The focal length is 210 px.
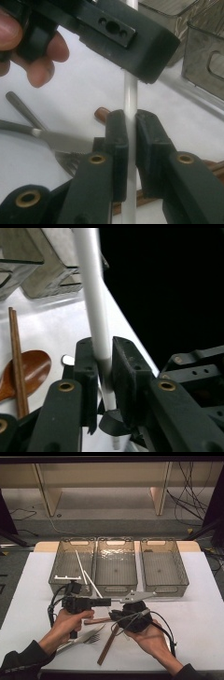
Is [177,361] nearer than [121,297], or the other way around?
[177,361]

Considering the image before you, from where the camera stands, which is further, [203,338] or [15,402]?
[203,338]

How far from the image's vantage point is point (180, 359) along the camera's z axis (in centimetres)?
15.7

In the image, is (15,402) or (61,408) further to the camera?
(15,402)

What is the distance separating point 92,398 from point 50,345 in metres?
0.209

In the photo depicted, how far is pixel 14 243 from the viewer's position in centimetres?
21.5

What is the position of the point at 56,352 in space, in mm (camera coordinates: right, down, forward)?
(-77, 18, 276)

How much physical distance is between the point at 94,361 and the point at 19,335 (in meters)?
0.182

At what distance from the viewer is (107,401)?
0.384 feet

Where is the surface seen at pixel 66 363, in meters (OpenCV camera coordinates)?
(-0.063, 0.031, 0.274)

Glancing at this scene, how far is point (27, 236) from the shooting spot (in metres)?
0.207

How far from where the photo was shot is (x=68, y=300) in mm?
356

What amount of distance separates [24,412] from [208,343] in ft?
3.582

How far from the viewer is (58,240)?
1.278 feet

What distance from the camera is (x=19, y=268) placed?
0.183m

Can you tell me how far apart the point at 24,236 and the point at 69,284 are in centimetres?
11.7

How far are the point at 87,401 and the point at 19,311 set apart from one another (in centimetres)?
21.5

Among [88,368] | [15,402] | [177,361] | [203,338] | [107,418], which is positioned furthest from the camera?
[203,338]

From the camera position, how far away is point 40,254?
0.208m

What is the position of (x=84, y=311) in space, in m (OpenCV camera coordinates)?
(-0.054, -0.055, 0.386)

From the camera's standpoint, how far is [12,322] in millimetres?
212

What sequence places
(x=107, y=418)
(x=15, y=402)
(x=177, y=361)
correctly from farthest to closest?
1. (x=15, y=402)
2. (x=177, y=361)
3. (x=107, y=418)

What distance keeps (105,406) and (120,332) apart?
35.5 centimetres
